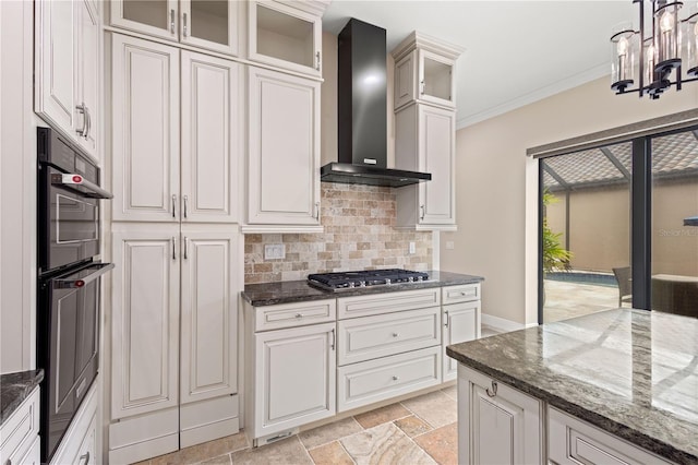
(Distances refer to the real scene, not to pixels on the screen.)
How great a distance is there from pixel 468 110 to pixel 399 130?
2.02m

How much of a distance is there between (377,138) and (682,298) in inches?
116

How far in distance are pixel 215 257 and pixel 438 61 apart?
98.7 inches

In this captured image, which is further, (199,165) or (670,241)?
(670,241)

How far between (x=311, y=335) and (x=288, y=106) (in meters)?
1.55

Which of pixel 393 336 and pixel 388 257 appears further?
pixel 388 257

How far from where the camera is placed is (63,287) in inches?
39.9

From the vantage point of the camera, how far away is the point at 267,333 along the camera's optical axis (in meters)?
1.92

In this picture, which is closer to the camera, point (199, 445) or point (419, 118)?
point (199, 445)

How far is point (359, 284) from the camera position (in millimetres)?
2232

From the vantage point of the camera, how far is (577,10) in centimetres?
238

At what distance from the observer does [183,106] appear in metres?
1.91

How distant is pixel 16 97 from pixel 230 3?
5.18 feet

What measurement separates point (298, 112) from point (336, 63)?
834 millimetres

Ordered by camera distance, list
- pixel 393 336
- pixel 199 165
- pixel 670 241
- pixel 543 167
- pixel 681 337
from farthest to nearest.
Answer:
1. pixel 543 167
2. pixel 670 241
3. pixel 393 336
4. pixel 199 165
5. pixel 681 337

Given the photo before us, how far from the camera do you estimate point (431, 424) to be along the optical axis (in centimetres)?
221

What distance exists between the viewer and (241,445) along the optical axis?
77.6 inches

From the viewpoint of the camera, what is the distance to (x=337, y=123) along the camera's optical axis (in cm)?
271

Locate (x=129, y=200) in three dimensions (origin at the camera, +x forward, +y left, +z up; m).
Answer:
(1.79, 1.23, 0.18)

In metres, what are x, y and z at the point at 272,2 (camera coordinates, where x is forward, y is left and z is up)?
(2.18, 0.52, 1.56)

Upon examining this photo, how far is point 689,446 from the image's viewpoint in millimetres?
607

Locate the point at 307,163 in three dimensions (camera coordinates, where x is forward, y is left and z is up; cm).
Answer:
(228, 30, 49)

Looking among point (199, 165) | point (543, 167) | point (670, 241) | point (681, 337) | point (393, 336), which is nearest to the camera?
point (681, 337)
